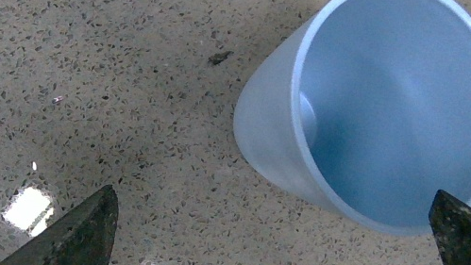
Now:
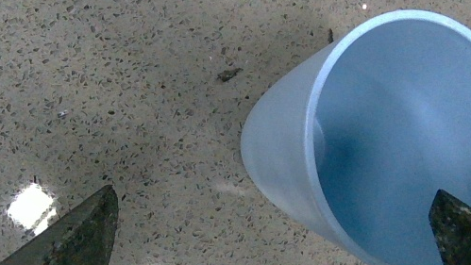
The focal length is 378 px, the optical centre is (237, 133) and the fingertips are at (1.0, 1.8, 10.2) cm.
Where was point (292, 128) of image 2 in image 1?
[277, 98]
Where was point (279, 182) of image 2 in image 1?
[272, 156]
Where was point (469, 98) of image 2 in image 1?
[451, 68]
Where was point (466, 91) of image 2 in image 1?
[448, 61]
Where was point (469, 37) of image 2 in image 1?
[447, 3]
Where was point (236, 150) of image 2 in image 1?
[229, 131]
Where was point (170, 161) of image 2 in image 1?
[165, 144]
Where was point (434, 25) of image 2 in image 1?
out of view
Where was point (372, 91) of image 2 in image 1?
[357, 64]
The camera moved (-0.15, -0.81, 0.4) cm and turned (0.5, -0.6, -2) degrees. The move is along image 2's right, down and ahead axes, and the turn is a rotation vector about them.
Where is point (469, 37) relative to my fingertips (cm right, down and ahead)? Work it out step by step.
In image 1: (447, 3)
Lens distortion: small
Without the rotation = (447, 3) rotated by (-0.5, 0.6, 2) degrees = (456, 13)
Parallax in y = 13 − 37 = -24 px
Pixels from centre = 13 − 133 = -120 px
Depth = (focal length × move down − pixels from centre × move ahead) / parallax = (378 × (-0.81) − (-120) × 0.4) / (-24) = (-306.18 − (-48)) / (-24) = -258.18 / (-24) = 10.8 cm
Right of the camera = (x − centre x) × depth / focal length = (469 − 237) × 10.8 / 378 = 6.6 cm
Down from the camera = (y − centre y) × depth / focal length = (37 − 133) × 10.8 / 378 = -2.7 cm
From the fingertips = (right, down, depth) − fingertips = (6.6, -2.7, 10.8) − (1.0, 1.8, 10.2) = (5.6, -4.5, 0.6) cm
Would closing now pinch that exact spot? no
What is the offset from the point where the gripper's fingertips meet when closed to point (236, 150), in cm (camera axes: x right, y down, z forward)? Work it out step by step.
In image 1: (229, 131)
Lens distortion: small
Without the rotation = (229, 131) rotated by (-0.5, 0.6, 2) degrees = (233, 134)
Parallax in y = 134 − 150 = -16 px
Pixels from centre = 134 − 133 = 1 px
Depth = (focal length × move down − pixels from centre × move ahead) / parallax = (378 × (-0.81) − 1 × 0.4) / (-16) = (-306.18 − 0.4) / (-16) = -306.58 / (-16) = 19.2 cm
Right of the camera = (x − centre x) × depth / focal length = (236 − 237) × 19.2 / 378 = -0.1 cm
Down from the camera = (y − centre y) × depth / focal length = (150 − 133) × 19.2 / 378 = 0.9 cm
From the fingertips = (right, down, depth) − fingertips = (-0.1, 0.9, 19.2) − (1.0, 1.8, 10.2) = (-1.1, -0.9, 9.0) cm
Would closing now pinch that exact spot? no
